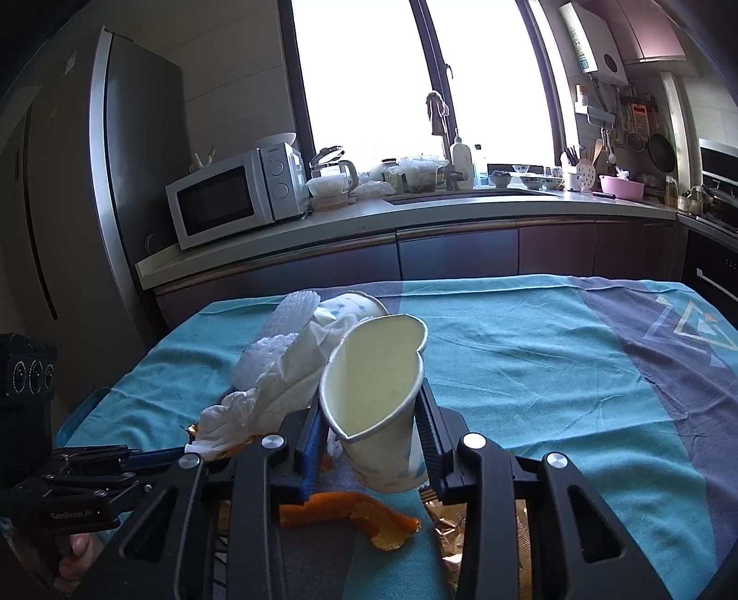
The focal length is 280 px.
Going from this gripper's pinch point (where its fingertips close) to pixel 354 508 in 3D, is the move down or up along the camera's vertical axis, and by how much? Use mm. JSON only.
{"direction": "down", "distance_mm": 68}

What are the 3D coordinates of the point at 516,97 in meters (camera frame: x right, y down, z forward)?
(0.779, -1.181, 1.020)

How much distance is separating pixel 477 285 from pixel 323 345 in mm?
301

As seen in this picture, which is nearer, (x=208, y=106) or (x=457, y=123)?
(x=208, y=106)

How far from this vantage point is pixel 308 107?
1.003 m

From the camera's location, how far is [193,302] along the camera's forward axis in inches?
27.22

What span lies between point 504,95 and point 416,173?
0.781 m

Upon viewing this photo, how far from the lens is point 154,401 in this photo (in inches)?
10.02

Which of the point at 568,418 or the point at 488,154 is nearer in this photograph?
the point at 568,418

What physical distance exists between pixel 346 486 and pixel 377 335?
11.0cm

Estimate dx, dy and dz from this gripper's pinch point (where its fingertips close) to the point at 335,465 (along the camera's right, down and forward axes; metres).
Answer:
(-0.026, 0.065, 0.048)

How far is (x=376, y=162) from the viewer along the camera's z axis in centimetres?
111.9

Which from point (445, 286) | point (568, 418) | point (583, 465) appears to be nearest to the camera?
point (583, 465)

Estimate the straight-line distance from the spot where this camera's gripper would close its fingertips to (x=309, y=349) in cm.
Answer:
3.8

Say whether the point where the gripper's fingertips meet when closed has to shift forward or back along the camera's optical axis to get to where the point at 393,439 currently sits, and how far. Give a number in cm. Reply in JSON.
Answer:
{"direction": "back", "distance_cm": 3.3}

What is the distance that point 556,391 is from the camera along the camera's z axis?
193mm

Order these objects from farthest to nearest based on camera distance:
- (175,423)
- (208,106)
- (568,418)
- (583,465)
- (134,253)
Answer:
1. (208,106)
2. (134,253)
3. (175,423)
4. (568,418)
5. (583,465)

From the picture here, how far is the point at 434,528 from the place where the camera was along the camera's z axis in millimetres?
121

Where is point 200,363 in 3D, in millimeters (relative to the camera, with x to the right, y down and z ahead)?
(-223, 59, 320)

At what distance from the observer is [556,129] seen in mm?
1093

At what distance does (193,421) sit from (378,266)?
1.799 feet

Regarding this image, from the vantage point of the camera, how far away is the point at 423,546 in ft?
0.380

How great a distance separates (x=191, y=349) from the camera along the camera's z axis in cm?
34.9

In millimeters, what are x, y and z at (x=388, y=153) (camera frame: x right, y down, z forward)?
(77, -755, 1140)

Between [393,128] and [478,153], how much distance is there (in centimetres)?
40.2

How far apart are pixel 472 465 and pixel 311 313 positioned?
0.208 metres

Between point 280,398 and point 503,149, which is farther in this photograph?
point 503,149
